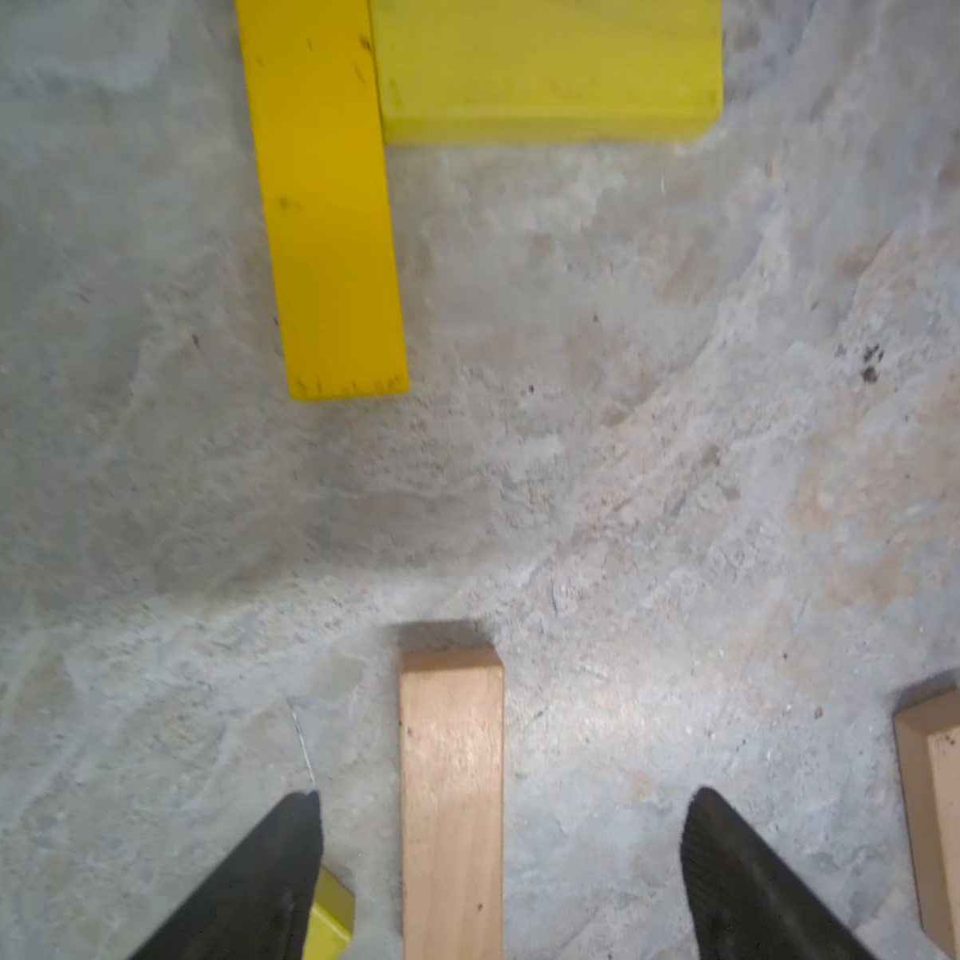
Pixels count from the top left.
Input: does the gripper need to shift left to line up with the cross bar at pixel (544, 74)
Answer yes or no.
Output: no
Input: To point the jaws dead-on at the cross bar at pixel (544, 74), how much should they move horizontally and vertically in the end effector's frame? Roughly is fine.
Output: right 1 cm, up 12 cm
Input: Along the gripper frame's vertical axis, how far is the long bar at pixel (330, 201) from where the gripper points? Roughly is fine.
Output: up 9 cm
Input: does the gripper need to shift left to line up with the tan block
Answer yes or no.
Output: yes
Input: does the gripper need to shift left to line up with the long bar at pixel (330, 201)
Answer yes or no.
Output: yes
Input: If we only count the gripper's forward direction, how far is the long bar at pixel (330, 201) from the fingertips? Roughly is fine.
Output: 8 cm
